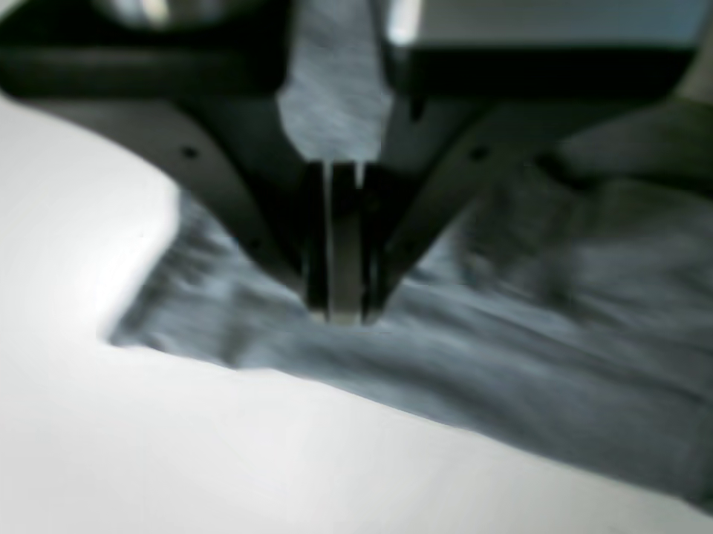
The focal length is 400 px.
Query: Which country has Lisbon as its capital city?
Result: Portugal
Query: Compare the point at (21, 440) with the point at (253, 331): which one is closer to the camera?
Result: That would be the point at (253, 331).
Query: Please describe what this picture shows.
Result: A dark gripper is seen from above a rumpled piece of grey fabric that lies on a white surface.
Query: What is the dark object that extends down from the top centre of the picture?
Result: It is a robotic or hand-held gripper.
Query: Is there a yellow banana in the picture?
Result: No, there is no banana in the picture.
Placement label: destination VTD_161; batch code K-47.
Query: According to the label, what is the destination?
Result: VTD_161
